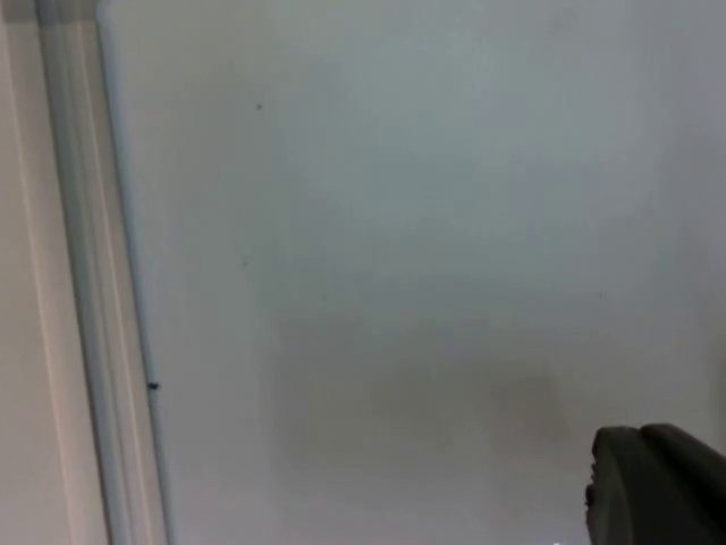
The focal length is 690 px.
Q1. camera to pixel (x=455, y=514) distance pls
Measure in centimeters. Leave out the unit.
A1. 14.9

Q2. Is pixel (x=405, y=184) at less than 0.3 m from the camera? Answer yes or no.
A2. Yes.

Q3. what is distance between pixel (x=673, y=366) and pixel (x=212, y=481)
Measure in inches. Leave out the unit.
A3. 4.1

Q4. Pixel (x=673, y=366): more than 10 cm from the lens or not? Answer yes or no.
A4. Yes.

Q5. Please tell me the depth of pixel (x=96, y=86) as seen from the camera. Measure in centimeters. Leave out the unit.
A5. 14.7

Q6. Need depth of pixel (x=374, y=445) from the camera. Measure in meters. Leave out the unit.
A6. 0.148

